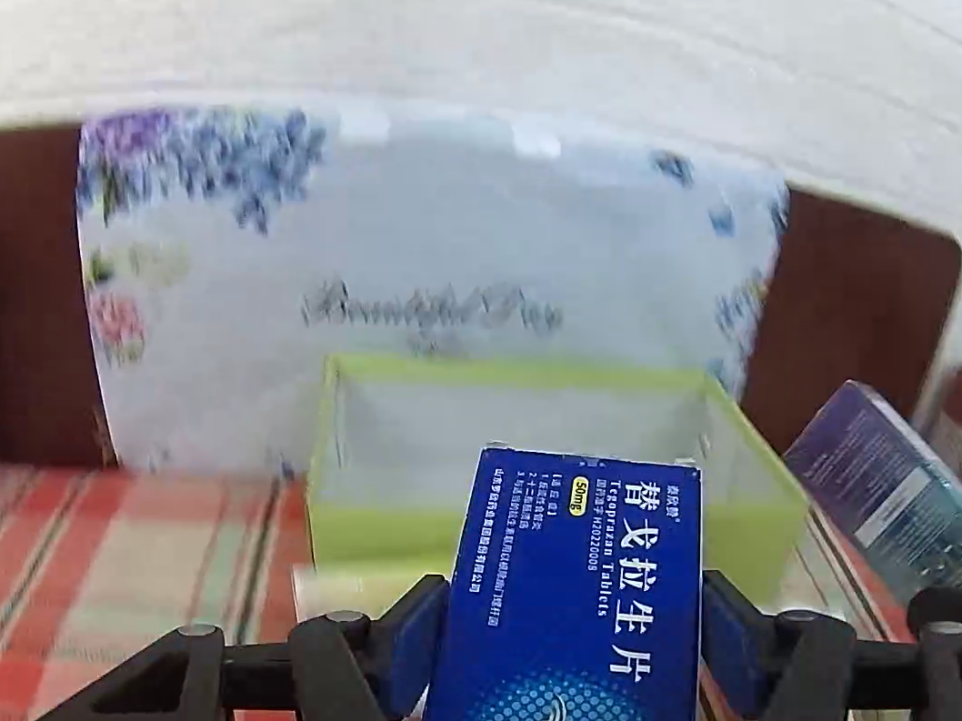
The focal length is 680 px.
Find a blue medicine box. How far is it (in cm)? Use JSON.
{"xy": [568, 645], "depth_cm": 12.7}
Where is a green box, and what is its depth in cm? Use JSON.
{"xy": [406, 427], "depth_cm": 47.1}
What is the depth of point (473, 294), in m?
0.439
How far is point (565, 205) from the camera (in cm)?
42.5
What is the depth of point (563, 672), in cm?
12.3
